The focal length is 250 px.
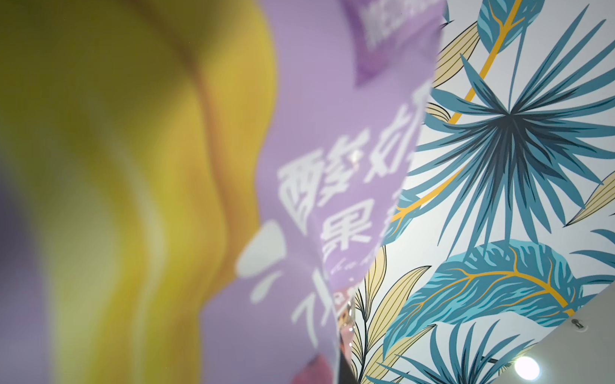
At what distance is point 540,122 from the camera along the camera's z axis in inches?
23.77

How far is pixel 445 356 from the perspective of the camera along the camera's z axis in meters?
0.714

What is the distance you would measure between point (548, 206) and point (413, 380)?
1.764 feet

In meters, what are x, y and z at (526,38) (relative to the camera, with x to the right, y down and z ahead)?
(0.442, -0.291, 0.564)

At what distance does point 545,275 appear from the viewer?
0.684 meters

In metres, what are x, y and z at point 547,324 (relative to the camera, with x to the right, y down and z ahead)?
(0.626, 0.326, 0.716)

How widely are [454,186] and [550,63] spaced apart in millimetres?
289

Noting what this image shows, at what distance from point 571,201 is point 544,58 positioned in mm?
313

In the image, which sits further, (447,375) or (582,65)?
(447,375)

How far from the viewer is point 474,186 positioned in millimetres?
623

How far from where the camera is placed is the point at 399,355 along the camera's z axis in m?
0.703

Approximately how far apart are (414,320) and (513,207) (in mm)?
350

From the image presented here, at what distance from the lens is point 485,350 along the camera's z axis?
0.719 m

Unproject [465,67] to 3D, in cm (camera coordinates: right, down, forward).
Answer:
(32.6, -24.2, 56.7)

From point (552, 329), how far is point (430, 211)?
1.548 feet

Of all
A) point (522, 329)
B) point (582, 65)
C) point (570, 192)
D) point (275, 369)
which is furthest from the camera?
point (522, 329)

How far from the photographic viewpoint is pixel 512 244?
66.0 centimetres

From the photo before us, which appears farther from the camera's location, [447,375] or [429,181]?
[447,375]

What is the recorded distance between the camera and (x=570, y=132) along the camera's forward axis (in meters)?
0.613

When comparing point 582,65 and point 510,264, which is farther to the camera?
point 510,264

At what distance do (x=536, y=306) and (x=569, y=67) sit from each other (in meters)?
0.535

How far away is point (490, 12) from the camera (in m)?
0.549

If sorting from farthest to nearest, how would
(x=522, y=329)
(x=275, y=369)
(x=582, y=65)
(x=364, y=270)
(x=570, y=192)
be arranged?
(x=522, y=329), (x=570, y=192), (x=582, y=65), (x=364, y=270), (x=275, y=369)
